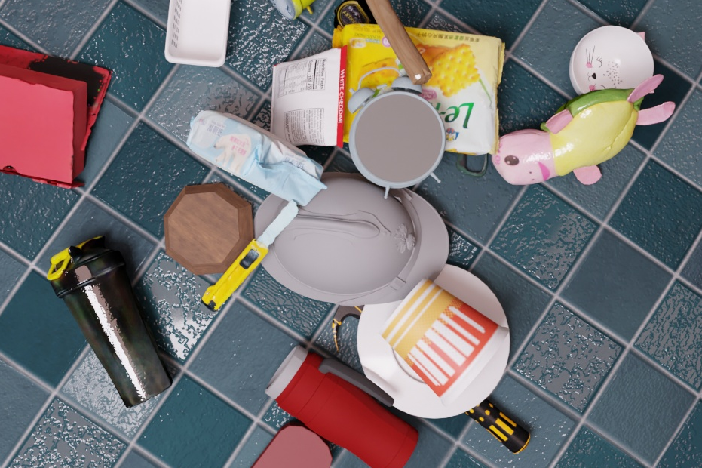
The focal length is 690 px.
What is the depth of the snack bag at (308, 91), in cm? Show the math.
Edge pixels: (332, 48), (332, 146)
Real size across the line of sight ≈ 13.1 cm
Apparent size = 146 − 48 = 98 px
Depth = focal length × real size / apparent size = 690 × 13.1 / 98 = 92.2 cm
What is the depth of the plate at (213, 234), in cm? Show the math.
Edge pixels: (208, 183), (208, 274)
Real size across the line of sight ≈ 12.4 cm
Apparent size = 274 − 183 = 91 px
Depth = focal length × real size / apparent size = 690 × 12.4 / 91 = 94.0 cm
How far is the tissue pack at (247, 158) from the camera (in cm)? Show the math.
Edge pixels: (190, 121), (325, 189)
Real size across the line of sight ≈ 19.0 cm
Apparent size = √((325 − 190)² + (189 − 121)²) = 151 px
Depth = focal length × real size / apparent size = 690 × 19.0 / 151 = 86.8 cm
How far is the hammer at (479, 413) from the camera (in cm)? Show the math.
Edge pixels: (332, 319), (529, 436)
Real size across the line of sight ≈ 31.5 cm
Apparent size = √((529 − 332)² + (436 − 319)²) = 229 px
Depth = focal length × real size / apparent size = 690 × 31.5 / 229 = 94.9 cm
